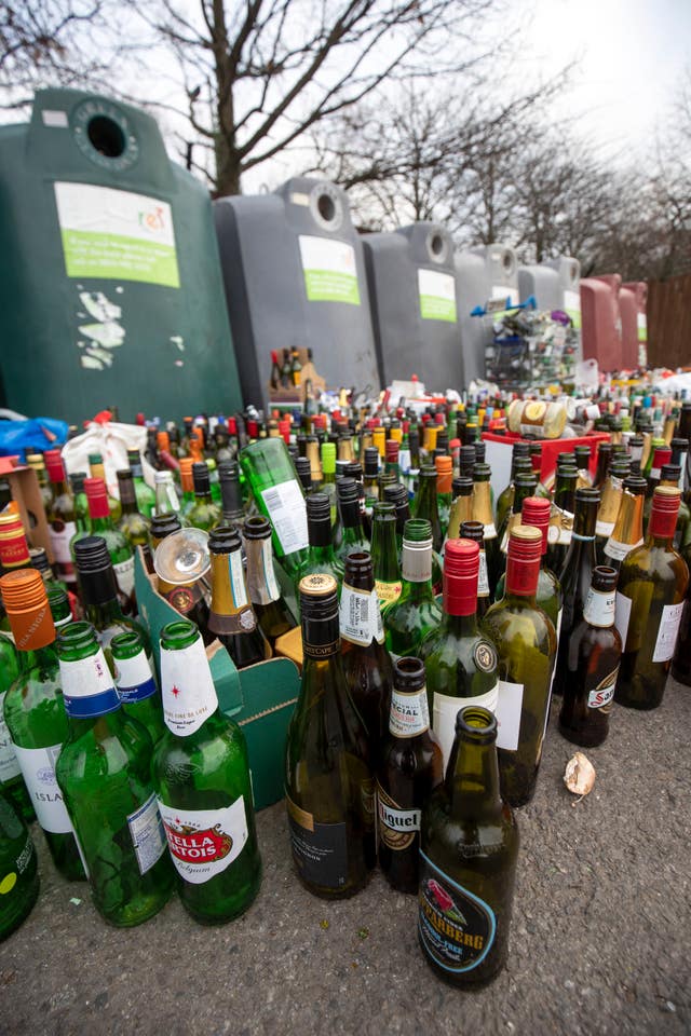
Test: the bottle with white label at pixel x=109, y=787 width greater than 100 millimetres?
No.
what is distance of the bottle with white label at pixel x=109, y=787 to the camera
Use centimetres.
Its depth is about 54.8 centimetres.
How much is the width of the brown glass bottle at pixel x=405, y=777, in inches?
2.3 inches, roughly.
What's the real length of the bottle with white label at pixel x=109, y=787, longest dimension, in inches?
Around 11.1 inches, longest side.
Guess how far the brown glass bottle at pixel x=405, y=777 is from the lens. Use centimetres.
Roughly 54.9 centimetres.
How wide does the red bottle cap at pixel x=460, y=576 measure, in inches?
1.1 inches or so.
